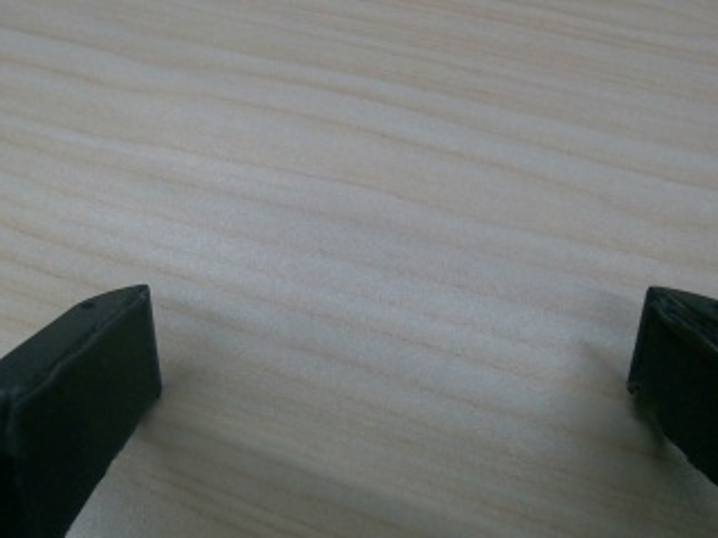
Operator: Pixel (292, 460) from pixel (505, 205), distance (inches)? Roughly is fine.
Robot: About 3 in.
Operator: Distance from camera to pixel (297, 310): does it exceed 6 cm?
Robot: yes
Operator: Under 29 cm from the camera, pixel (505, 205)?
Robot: yes
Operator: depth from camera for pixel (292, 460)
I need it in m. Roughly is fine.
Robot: Its depth is about 0.09 m.
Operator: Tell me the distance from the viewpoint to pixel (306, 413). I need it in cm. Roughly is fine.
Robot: It's roughly 10 cm from the lens.
